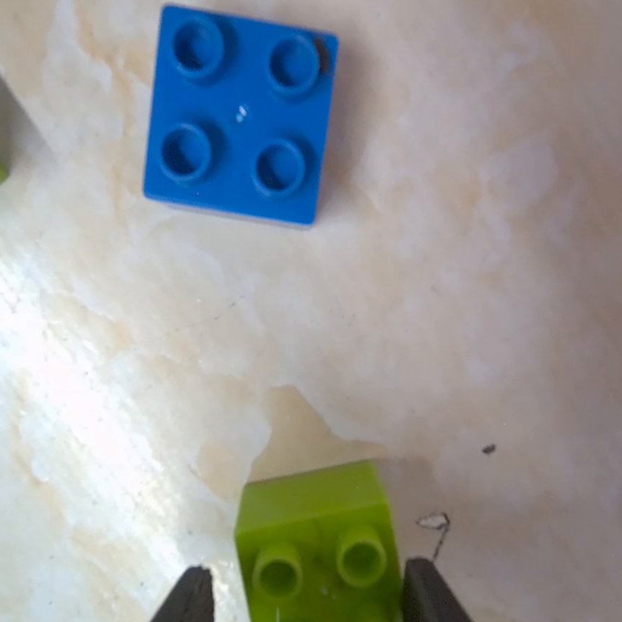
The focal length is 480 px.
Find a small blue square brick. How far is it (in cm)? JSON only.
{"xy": [245, 75], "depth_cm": 8.7}
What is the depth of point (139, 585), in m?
0.12
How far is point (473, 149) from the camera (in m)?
0.11
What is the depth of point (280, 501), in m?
0.10
